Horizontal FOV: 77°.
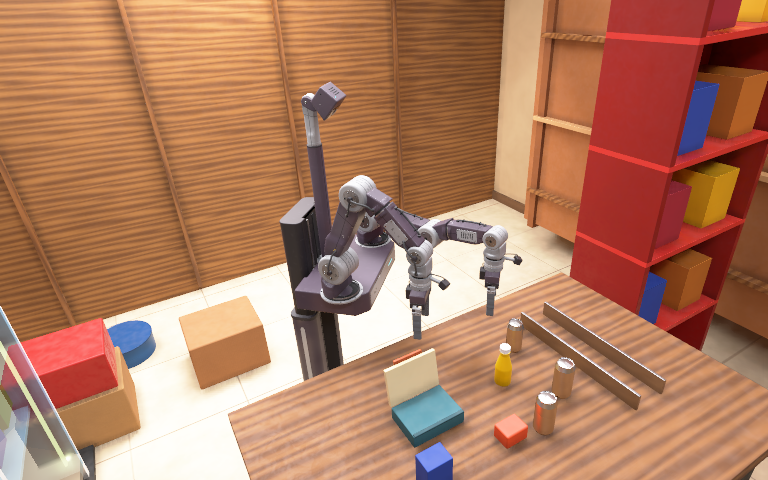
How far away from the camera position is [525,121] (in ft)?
13.86

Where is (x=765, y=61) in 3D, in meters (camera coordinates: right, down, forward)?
(1.538, -0.720, 1.947)

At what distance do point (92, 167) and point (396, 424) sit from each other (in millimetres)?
2634

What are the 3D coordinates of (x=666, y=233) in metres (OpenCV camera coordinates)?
(1.163, -0.027, 1.987)

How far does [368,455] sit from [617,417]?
2.486 feet

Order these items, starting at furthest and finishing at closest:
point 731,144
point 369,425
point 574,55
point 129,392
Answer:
1. point 574,55
2. point 129,392
3. point 731,144
4. point 369,425

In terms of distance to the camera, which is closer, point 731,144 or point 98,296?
point 731,144

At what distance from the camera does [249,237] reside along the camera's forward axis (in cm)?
374.7

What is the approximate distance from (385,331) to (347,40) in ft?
6.89

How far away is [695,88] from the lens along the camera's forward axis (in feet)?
5.61

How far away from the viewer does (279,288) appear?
3666 millimetres

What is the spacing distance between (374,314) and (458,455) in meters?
1.97

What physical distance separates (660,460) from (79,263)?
3396mm

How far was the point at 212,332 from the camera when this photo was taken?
2760 millimetres

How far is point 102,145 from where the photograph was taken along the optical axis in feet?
9.88

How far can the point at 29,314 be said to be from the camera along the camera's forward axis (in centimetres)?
318.6

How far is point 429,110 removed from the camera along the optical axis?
4106 mm

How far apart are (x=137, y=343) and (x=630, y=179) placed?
2852mm

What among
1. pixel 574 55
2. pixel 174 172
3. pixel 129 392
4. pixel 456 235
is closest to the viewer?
pixel 456 235

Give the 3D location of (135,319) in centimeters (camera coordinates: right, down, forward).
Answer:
(-175.9, 56.3, 341.9)

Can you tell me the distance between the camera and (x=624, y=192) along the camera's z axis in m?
1.91

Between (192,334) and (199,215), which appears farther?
(199,215)

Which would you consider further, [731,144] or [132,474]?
[132,474]
